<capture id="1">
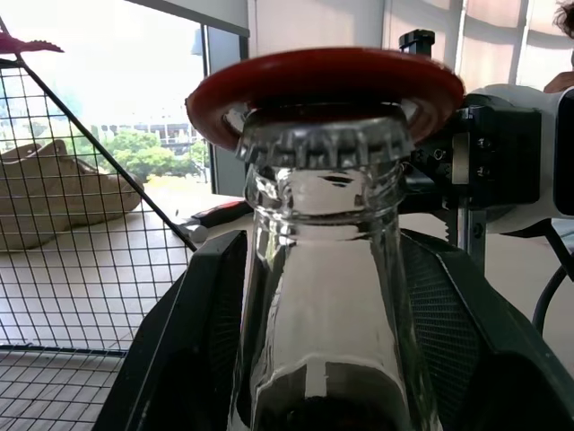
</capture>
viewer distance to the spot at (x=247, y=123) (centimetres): 7.0
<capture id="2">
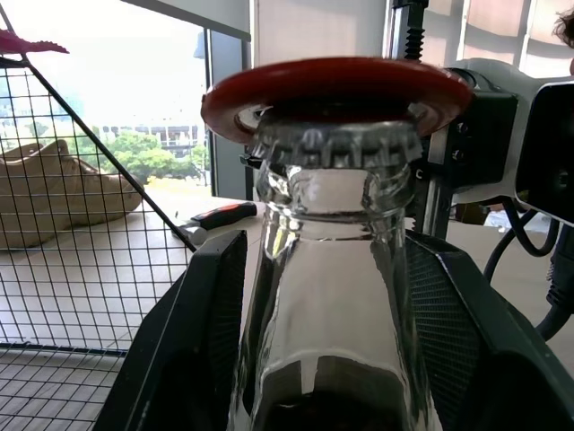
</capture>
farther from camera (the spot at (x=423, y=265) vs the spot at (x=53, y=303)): spot at (x=53, y=303)
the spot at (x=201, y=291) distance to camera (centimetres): 6.9
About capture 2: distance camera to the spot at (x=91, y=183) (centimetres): 52.3
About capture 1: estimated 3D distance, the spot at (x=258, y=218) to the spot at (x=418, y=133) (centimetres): 3.9
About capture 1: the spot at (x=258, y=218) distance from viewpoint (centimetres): 7.5
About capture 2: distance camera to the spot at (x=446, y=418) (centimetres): 6.8
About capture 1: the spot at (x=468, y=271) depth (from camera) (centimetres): 7.0
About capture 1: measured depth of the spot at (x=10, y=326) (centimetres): 28.6
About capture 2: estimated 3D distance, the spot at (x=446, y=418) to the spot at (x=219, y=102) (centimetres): 7.3
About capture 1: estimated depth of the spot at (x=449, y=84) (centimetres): 6.0
